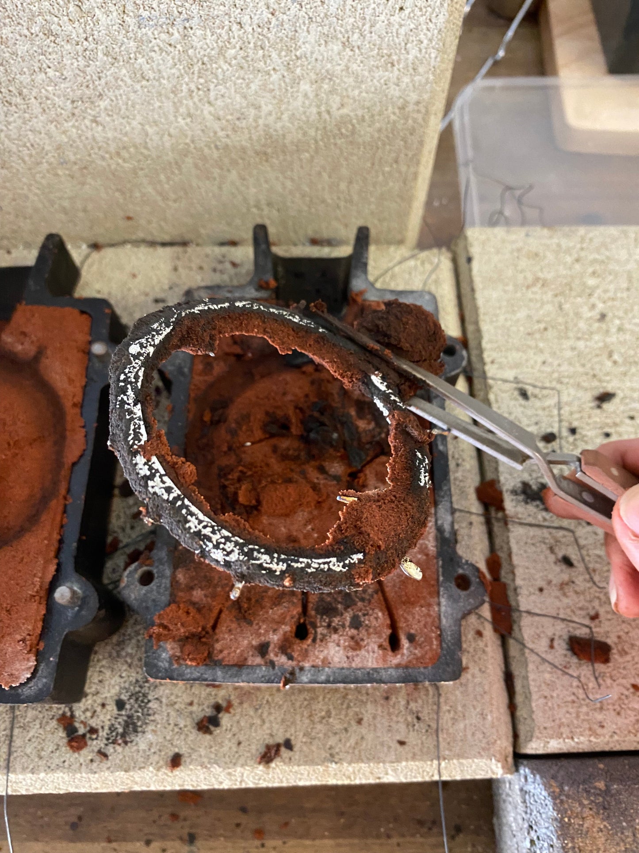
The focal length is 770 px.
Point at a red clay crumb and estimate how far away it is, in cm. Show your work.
Position in the image: (499, 605)
Edges: (482, 572), (508, 634)
Apparent size = sqrt((508 - 482)**2 + (634 - 572)**2) = 67 px
Real size ~ 2.2 cm
Distance = focal length * real size / apparent size = 770 * 2.2 / 67 = 25.3 cm
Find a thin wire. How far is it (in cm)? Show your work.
Position in the image: (545, 527)
Edges: (454, 507), (604, 585)
Apparent size = sqrt((604 - 454)**2 + (585 - 507)**2) = 169 px
Real size ~ 5.6 cm
Distance = focal length * real size / apparent size = 770 * 5.6 / 169 = 25.5 cm
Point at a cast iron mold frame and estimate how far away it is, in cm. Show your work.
Position in the image: (451, 563)
Edges: (314, 259), (318, 682)
Apparent size = sqrt((318 - 314)**2 + (682 - 259)**2) = 423 px
Real size ~ 12.2 cm
Distance = focal length * real size / apparent size = 770 * 12.2 / 423 = 22.2 cm
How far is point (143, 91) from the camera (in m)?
0.230
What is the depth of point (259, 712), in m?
0.228
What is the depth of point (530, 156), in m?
0.344
